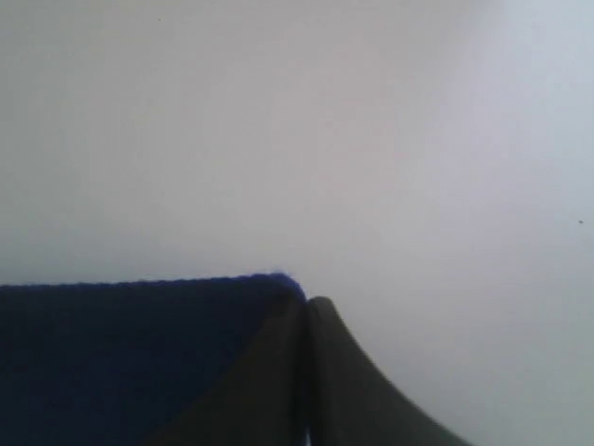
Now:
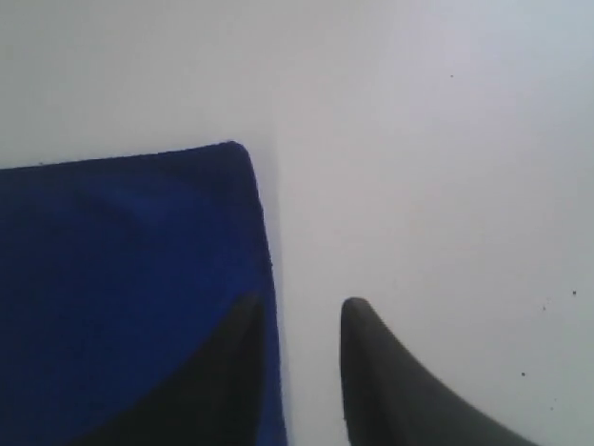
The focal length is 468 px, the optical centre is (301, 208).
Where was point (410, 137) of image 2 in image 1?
[534, 293]
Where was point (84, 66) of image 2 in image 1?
[81, 131]
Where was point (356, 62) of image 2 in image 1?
[453, 175]
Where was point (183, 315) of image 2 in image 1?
out of view
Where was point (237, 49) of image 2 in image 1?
[292, 136]
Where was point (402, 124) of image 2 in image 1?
[520, 270]
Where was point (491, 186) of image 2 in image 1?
out of view
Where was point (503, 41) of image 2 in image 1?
out of view
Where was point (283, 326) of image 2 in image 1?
out of view
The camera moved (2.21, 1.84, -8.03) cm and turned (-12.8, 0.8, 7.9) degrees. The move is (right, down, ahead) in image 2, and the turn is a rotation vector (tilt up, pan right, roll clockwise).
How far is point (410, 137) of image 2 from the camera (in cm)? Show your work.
Match in image 1: (534, 293)
Lens distortion: small
Corrected for the turn = (534, 293) rotated by (12.8, -0.8, -7.9) degrees = (526, 156)
Disparity in x = 526 - 410 = 116 px
Pixels from centre = 526 - 301 = 225 px
Depth = (focal length * move right - pixels from centre * move ahead) / disparity = (468 * 2.21 - 225 * (-8.03)) / 116 = (1034.28 - (-1806.75)) / 116 = 2841.03 / 116 = 24.5 cm
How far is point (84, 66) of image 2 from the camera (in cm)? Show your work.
Match in image 1: (81, 131)
Lens distortion: small
Corrected for the turn = (81, 131) rotated by (12.8, -0.8, -7.9) degrees = (43, 52)
Disparity in x = 43 - 84 = -41 px
Pixels from centre = 43 - 301 = -258 px
Depth = (focal length * move right - pixels from centre * move ahead) / disparity = (468 * 2.21 - (-258) * (-8.03)) / (-41) = (1034.28 - 2071.74) / (-41) = -1037.46 / (-41) = 25.3 cm
